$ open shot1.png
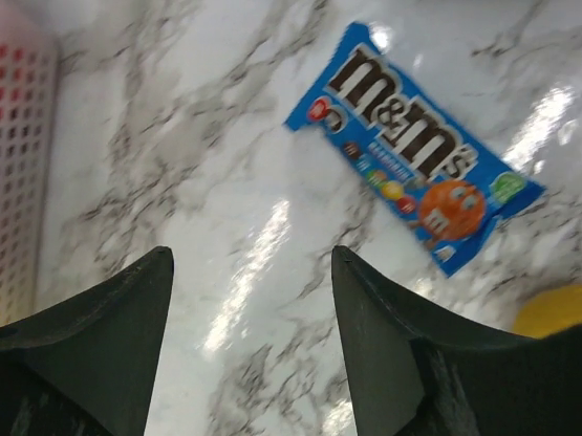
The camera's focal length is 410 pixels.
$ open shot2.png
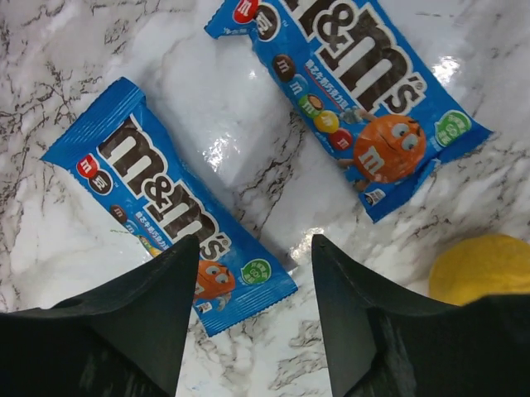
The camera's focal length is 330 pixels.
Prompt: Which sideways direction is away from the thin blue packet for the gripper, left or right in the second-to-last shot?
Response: left

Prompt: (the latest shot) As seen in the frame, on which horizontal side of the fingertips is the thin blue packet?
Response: left

